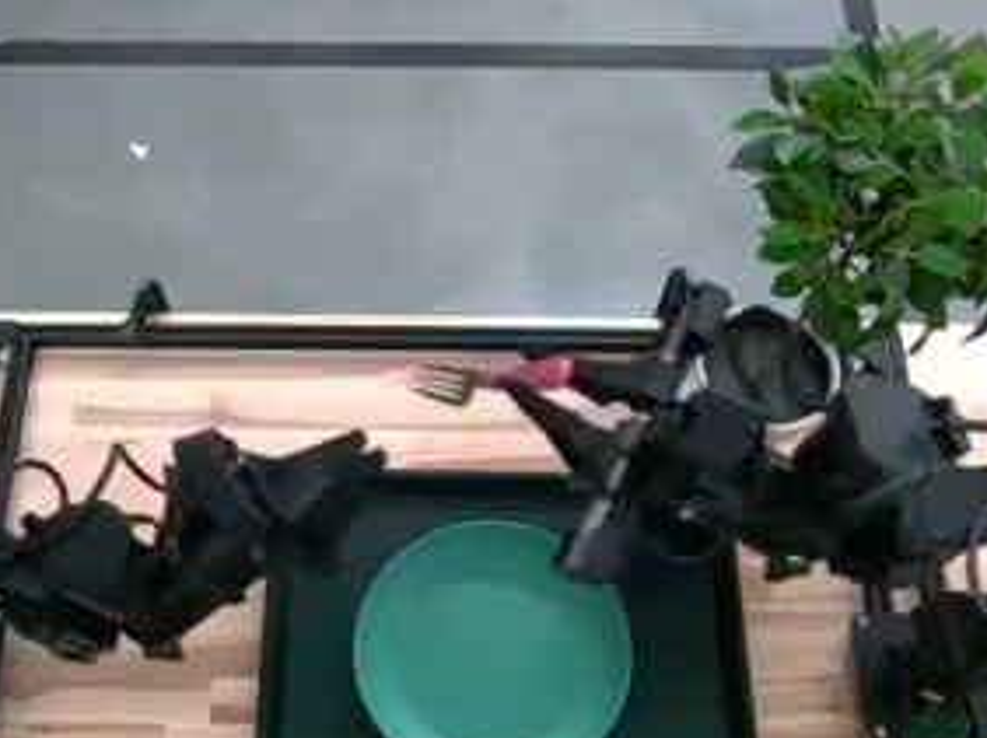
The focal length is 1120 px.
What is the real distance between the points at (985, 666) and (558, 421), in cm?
49.5
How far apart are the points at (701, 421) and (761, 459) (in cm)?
7.5
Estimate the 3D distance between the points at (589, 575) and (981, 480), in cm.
25.3
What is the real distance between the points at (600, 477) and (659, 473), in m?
0.033
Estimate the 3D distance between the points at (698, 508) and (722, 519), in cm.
1.4
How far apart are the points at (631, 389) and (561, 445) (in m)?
0.055
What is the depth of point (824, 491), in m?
0.587
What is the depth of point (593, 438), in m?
0.611
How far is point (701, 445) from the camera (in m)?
0.557
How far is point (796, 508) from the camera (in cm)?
61.8
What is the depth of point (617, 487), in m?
0.627
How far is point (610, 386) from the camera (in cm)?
61.6
